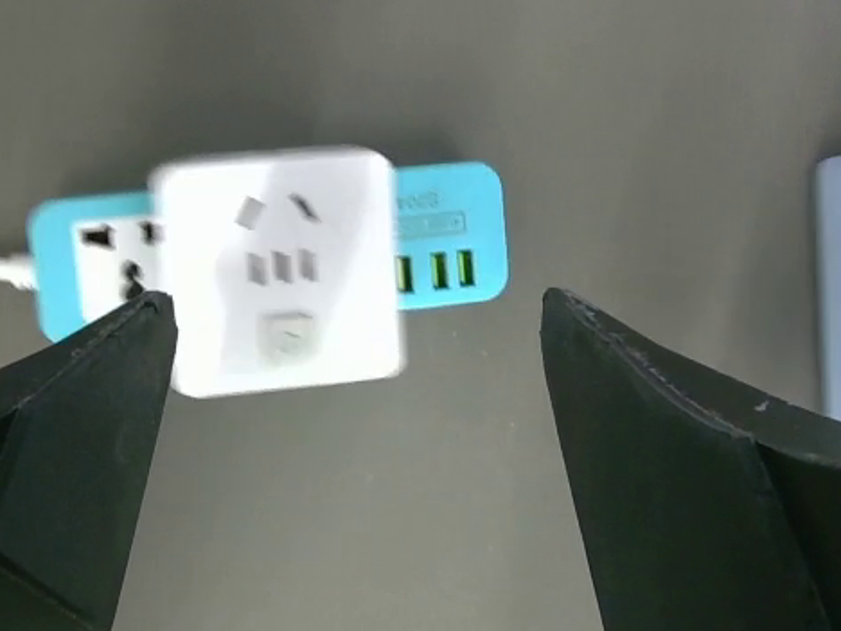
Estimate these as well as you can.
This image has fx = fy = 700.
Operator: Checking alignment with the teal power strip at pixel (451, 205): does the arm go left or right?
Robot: right
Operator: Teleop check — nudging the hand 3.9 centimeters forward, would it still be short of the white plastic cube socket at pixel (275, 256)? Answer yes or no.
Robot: No.
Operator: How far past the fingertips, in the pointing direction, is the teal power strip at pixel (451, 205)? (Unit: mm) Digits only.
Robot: 77
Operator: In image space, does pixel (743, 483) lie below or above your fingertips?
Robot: Below.
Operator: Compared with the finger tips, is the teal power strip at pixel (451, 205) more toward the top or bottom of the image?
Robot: Top.
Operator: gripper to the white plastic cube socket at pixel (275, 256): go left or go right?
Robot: left
